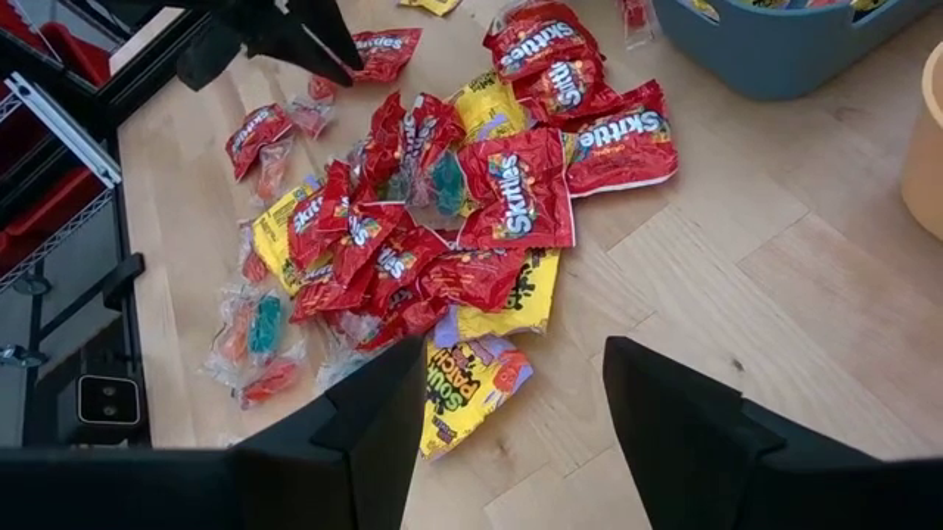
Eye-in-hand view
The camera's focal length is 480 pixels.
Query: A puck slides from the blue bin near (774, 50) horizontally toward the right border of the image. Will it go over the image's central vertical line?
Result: no
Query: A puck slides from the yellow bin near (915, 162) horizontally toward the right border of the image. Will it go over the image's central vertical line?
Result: no
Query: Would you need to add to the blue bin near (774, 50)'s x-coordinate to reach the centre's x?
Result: no
